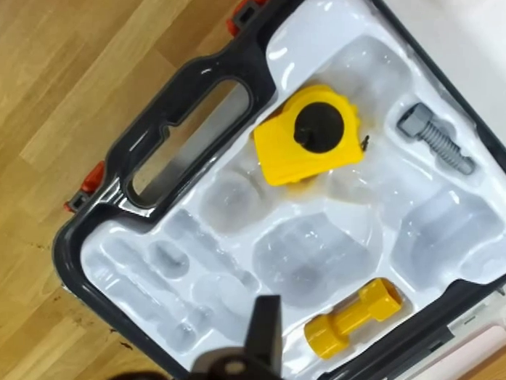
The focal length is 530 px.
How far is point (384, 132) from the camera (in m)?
0.311
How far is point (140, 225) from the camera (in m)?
0.348
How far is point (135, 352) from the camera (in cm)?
57.1
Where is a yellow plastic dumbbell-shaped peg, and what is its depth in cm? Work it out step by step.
Location: (352, 318)
Edge pixels: (310, 346), (396, 289)
Size in pixels = √((396 − 310)² + (346 − 289)²) = 103 px
Physical size ≈ 6.9 cm
Depth = focal length × physical size / size in pixels = 530 × 6.9 / 103 = 35.5 cm
